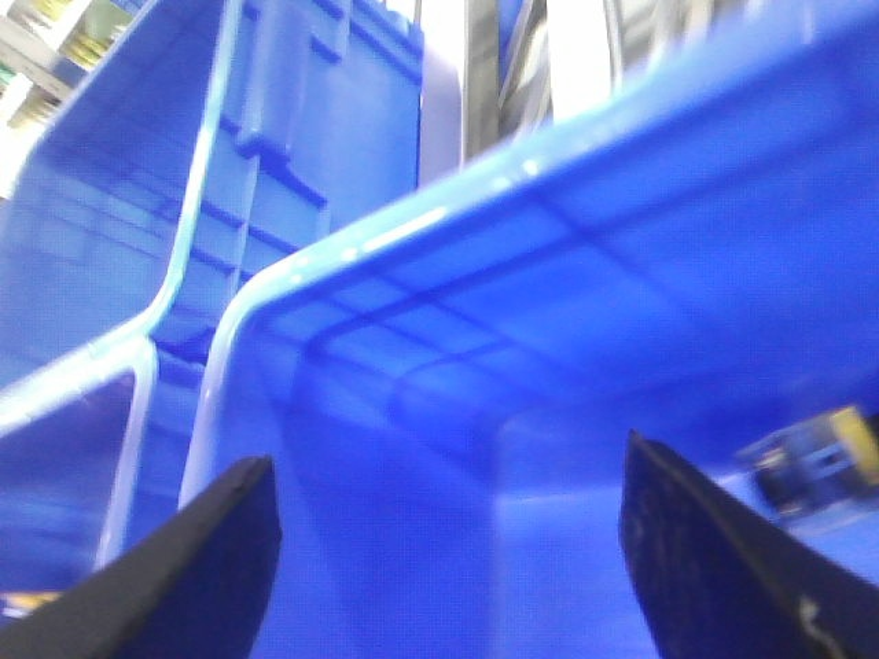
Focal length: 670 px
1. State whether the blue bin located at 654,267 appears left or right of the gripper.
right
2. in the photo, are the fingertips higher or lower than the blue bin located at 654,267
lower
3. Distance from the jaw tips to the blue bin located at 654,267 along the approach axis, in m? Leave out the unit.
0.113
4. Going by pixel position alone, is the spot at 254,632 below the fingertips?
yes
